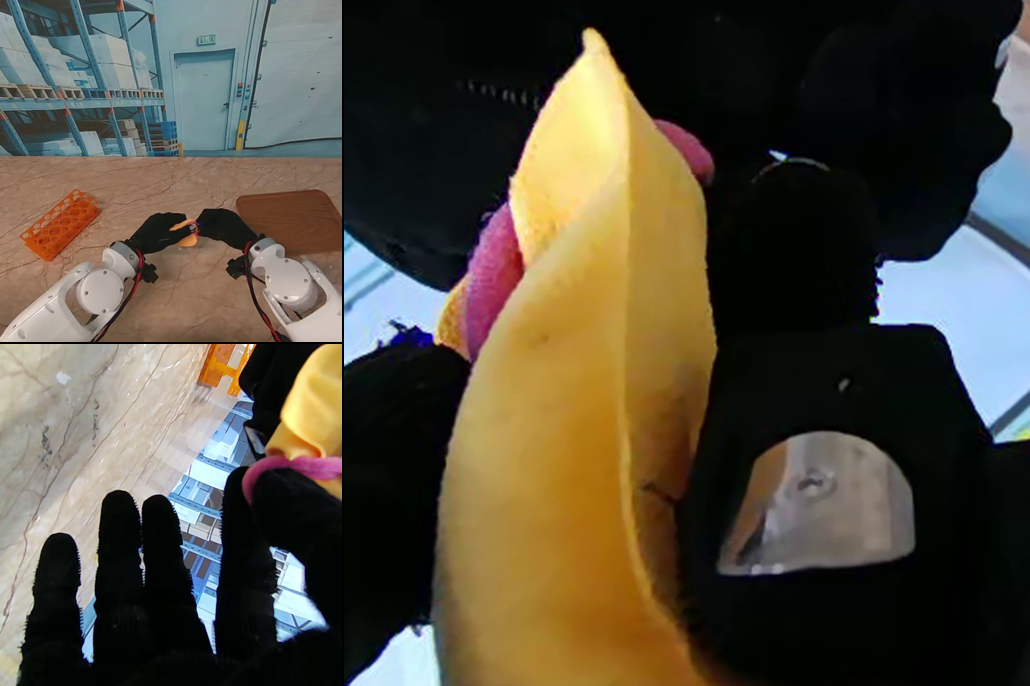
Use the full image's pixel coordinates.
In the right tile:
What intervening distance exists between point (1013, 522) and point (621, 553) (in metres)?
0.027

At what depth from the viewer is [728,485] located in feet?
0.254

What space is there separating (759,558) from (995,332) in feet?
1.773

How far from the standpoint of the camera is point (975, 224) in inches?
24.92

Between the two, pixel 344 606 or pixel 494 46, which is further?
pixel 494 46

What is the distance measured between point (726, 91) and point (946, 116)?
39mm

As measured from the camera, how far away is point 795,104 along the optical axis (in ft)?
0.610

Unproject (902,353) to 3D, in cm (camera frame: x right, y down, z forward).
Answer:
(1.7, 0.1, 8.5)

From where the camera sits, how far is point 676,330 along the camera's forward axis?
0.088 meters

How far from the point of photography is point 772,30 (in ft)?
0.640

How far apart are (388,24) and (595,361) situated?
9.9 cm

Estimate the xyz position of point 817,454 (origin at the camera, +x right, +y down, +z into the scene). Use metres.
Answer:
(0.010, 0.008, 0.077)

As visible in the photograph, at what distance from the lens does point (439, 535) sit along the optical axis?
0.080 meters

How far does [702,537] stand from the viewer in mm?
75

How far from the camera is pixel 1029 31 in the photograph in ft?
1.325

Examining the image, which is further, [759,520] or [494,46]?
[494,46]

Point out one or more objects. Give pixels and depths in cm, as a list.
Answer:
- cloth (575, 600): 7.3 cm
